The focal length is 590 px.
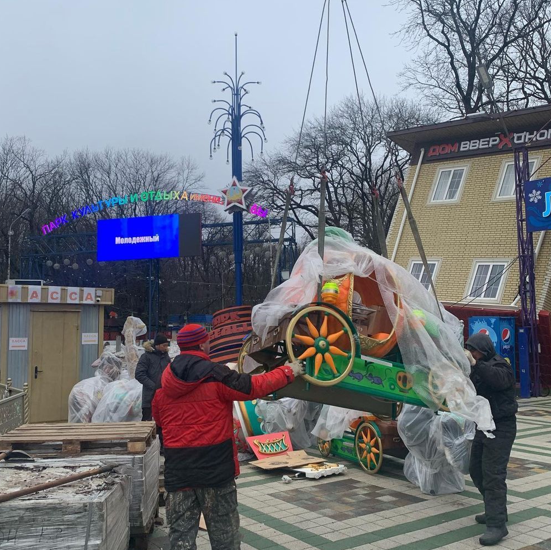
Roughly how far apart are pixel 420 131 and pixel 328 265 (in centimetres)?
1601

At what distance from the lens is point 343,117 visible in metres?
33.5

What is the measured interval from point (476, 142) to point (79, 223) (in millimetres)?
30064

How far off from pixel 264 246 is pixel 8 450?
2843cm

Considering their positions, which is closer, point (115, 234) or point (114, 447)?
point (114, 447)

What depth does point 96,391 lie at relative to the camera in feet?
33.9

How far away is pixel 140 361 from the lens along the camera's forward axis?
8.17m

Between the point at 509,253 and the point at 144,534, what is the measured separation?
15952mm

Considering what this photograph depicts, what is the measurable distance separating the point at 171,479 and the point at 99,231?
2471 cm

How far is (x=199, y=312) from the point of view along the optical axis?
1566 inches

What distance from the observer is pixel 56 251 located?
29925mm

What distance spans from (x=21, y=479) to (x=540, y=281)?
16372mm

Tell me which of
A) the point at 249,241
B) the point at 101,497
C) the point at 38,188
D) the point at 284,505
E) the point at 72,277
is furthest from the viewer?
the point at 38,188

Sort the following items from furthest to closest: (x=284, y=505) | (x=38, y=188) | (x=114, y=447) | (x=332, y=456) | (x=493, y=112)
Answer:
(x=38, y=188)
(x=493, y=112)
(x=332, y=456)
(x=284, y=505)
(x=114, y=447)

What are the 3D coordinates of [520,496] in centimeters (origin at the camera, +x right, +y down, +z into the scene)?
(275, 249, 662)

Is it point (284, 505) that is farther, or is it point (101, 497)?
point (284, 505)

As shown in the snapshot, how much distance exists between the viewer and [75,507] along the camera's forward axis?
374 cm

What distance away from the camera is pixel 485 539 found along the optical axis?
5101mm

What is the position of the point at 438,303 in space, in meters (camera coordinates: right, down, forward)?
(1.71, 0.30, 6.20)

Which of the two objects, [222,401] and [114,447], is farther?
[114,447]

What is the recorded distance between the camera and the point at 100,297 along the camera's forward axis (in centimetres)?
1318

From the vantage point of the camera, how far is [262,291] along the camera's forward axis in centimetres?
3794

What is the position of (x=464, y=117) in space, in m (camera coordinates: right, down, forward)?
(6.31, -5.26, 19.82)
